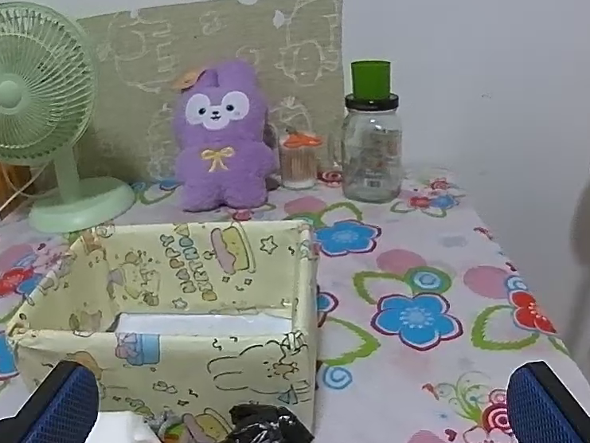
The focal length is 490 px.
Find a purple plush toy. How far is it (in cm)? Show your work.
Location: (224, 163)
Edge pixels: (177, 138), (264, 132)
Size in pixels = √((264 − 177)² + (138 − 132)²) = 87 px
Real size ≈ 12.5 cm
Depth = focal length × real size ÷ size in pixels = 490 × 12.5 ÷ 87 = 70.4 cm
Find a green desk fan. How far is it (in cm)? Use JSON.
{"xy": [21, 66], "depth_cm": 50.4}
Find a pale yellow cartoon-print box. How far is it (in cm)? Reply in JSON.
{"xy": [162, 268], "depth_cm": 41.4}
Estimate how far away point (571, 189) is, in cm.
81.9
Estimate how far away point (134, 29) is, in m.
0.703
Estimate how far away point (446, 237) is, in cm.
57.1
